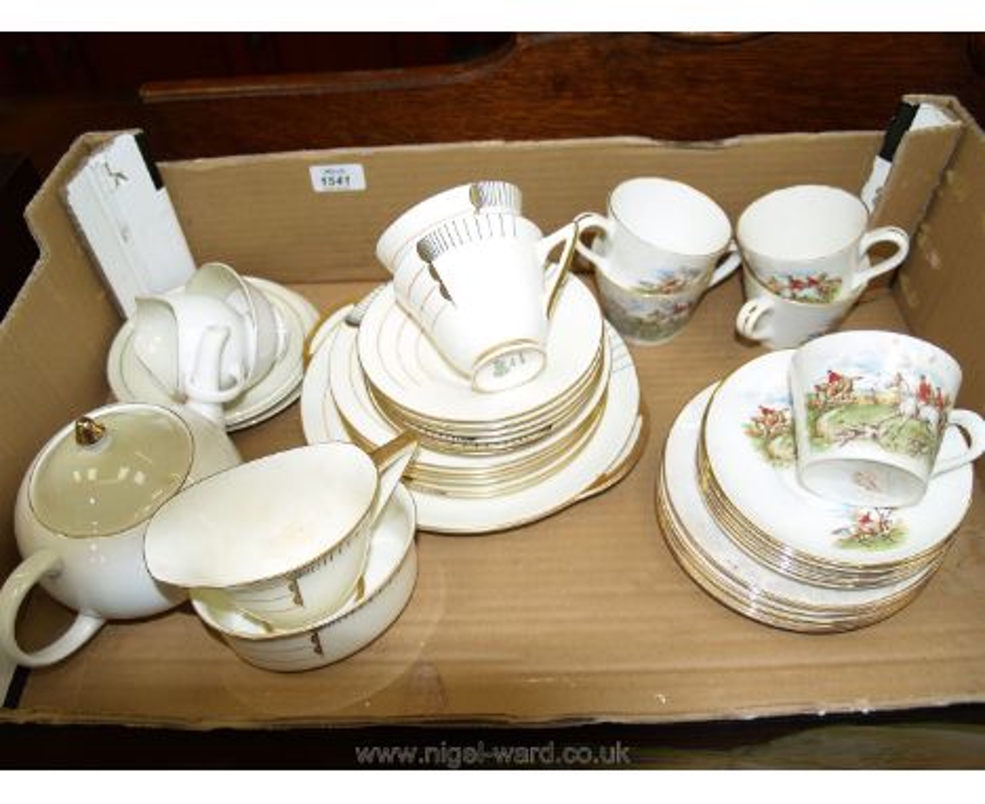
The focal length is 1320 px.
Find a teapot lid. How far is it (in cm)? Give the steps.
Location: (110, 470)
Edge pixels: (34, 512), (188, 428)
Size in pixels = √((188 − 34)² + (512 − 428)²) = 175 px
Real size ≈ 10.7 cm
Distance = focal length × real size / size in pixels = 1320 × 10.7 / 175 = 80.7 cm
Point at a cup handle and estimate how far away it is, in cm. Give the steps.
Location: (560, 264)
Edge pixels: (548, 316), (571, 222)
Size in pixels = √((571 − 548)² + (316 − 222)²) = 97 px
Real size ≈ 6.1 cm
Distance = focal length × real size / size in pixels = 1320 × 6.1 / 97 = 83.0 cm
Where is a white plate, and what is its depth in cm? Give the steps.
Location: (512, 504)
Edge pixels: (306, 428), (621, 457)
Size in pixels = √((621 − 306)² + (457 − 428)²) = 316 px
Real size ≈ 20.6 cm
Distance = focal length × real size / size in pixels = 1320 × 20.6 / 316 = 86.1 cm
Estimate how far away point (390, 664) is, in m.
0.83
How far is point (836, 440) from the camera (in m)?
0.79
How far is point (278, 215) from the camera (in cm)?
100.5
